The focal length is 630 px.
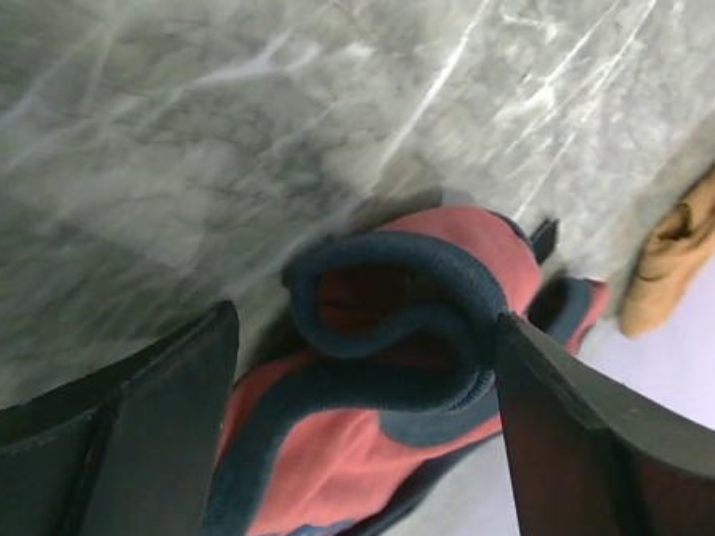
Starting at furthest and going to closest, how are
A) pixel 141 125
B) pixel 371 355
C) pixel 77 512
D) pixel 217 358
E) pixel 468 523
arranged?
pixel 468 523 → pixel 371 355 → pixel 217 358 → pixel 141 125 → pixel 77 512

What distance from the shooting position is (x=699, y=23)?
268 millimetres

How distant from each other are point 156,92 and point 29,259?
3.4cm

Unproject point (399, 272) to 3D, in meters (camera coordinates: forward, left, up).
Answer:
(0.168, -0.011, -0.001)

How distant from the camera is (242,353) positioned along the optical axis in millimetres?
170

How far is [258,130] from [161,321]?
47 mm

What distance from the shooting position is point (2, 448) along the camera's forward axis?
67 millimetres

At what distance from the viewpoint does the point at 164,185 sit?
115mm

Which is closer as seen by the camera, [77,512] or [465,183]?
[77,512]

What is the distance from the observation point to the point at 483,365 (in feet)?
0.505

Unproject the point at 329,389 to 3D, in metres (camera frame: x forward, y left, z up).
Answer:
(0.169, 0.007, -0.032)

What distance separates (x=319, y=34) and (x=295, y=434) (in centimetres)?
12.4

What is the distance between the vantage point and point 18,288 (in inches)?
4.21

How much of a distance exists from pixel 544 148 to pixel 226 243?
0.459ft

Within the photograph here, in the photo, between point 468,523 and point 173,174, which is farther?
point 468,523

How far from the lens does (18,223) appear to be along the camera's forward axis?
0.326ft

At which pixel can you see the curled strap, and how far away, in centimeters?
(396, 324), 15.7 centimeters

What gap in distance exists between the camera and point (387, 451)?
0.273 metres
